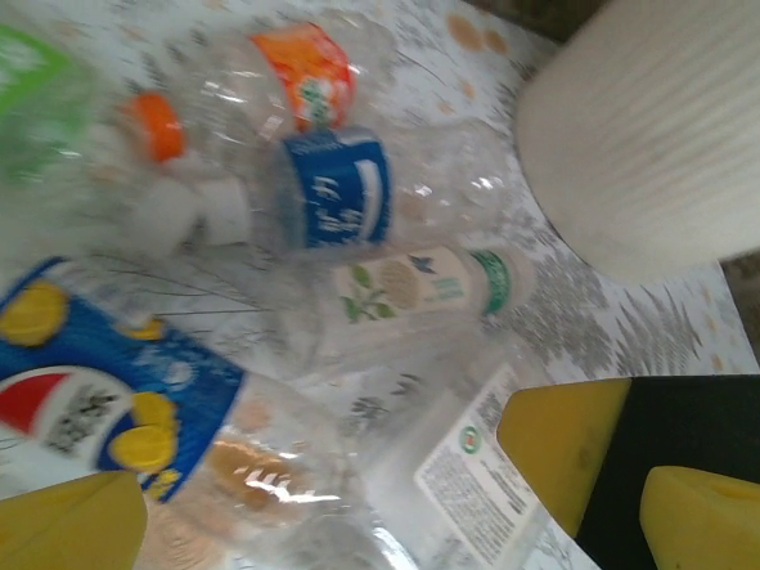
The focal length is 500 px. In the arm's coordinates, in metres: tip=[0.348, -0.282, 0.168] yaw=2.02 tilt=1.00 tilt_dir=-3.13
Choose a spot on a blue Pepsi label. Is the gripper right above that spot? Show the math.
Blue Pepsi label: pixel (95, 386)
Spot straight below the gripper: (226, 512)
Error right in the picture ≈ -0.050 m
Error up in the picture ≈ 0.035 m
Picture right, in the arm's axes = (cos(yaw), sin(yaw)) = (cos(2.02), sin(2.02)) = (-0.434, 0.901)
Picture up, in the arm's axes = (-sin(yaw), cos(yaw)) = (-0.901, -0.434)
Move = error right × picture right + error up × picture up = -0.050 × (-0.434, 0.901) + 0.035 × (-0.901, -0.434) = (-0.010, -0.060) m
Goal = tip + move = (0.348, -0.282) + (-0.010, -0.060) = (0.338, -0.342) m
Distance to move = √((-0.010)² + (-0.060)²) = 0.061 m
Lined up (within 0.02 m)? 0.061 ≥ 0.02, so no
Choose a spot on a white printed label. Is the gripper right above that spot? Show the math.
White printed label: pixel (481, 476)
Spot straight below the gripper: (226, 512)
Error right in the picture ≈ 0.115 m
Error up in the picture ≈ 0.017 m
Picture right, in the arm's axes = (cos(yaw), sin(yaw)) = (cos(2.02), sin(2.02)) = (-0.434, 0.901)
Picture up, in the arm's axes = (-sin(yaw), cos(yaw)) = (-0.901, -0.434)
Move = error right × picture right + error up × picture up = 0.115 × (-0.434, 0.901) + 0.017 × (-0.901, -0.434) = (-0.065, 0.096) m
Goal = tip + move = (0.348, -0.282) + (-0.065, 0.096) = (0.283, -0.186) m
Distance to move = √((-0.065)² + 0.096²) = 0.116 m
Lined up (within 0.02 m)? 0.116 ≥ 0.02, so no
